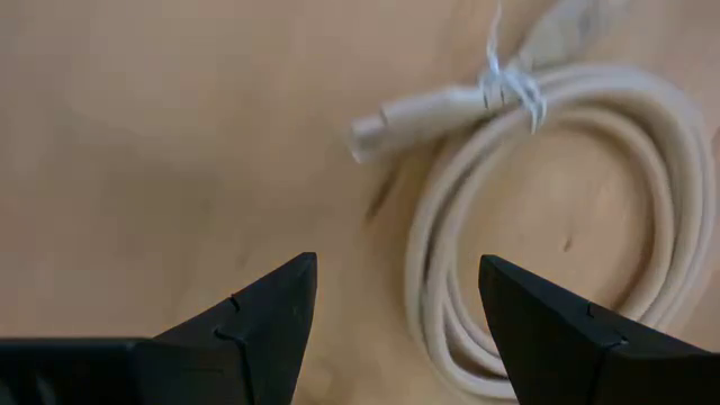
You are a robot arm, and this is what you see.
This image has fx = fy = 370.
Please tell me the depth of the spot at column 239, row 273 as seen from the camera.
The depth is 12.5cm.
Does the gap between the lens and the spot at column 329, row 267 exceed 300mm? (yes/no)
No.
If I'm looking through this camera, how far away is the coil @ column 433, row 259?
About 12.8cm from the camera.
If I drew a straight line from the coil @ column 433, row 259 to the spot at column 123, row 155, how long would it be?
10.5cm or so.
